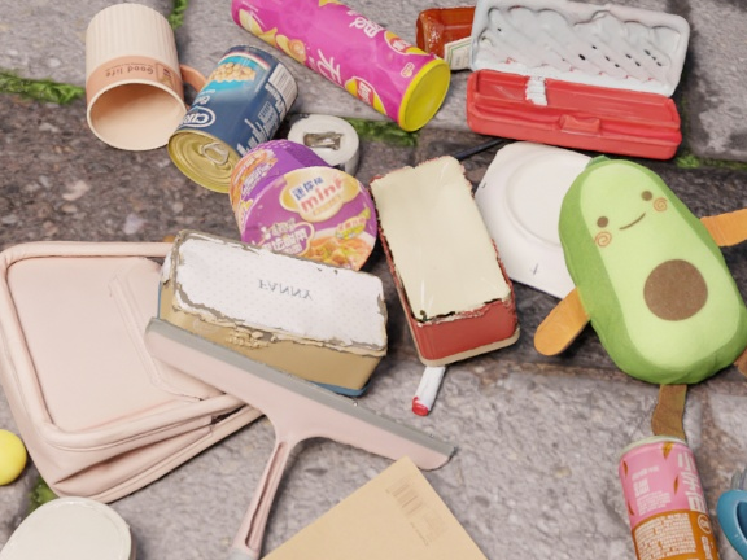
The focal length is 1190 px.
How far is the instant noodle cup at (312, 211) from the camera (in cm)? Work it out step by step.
Edges: (230, 203), (374, 203)
Real size ≈ 11.6 cm
Size in pixels = 374 - 230 = 144 px
Depth = focal length * real size / size in pixels = 1190 * 11.6 / 144 = 95.9 cm
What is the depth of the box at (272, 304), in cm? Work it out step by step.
Edges: (164, 264), (387, 348)
Real size ≈ 18.0 cm
Size in pixels = sqrt((387 - 164)^2 + (348 - 264)^2) = 238 px
Depth = focal length * real size / size in pixels = 1190 * 18.0 / 238 = 90.0 cm
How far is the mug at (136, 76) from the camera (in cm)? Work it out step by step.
Edges: (142, 4), (142, 151)
Real size ≈ 13.1 cm
Size in pixels = 151 - 4 = 147 px
Depth = focal length * real size / size in pixels = 1190 * 13.1 / 147 = 106.0 cm
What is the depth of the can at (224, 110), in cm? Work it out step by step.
Edges: (276, 58), (185, 175)
Real size ≈ 12.9 cm
Size in pixels = sqrt((276 - 185)^2 + (175 - 58)^2) = 148 px
Depth = focal length * real size / size in pixels = 1190 * 12.9 / 148 = 103.7 cm
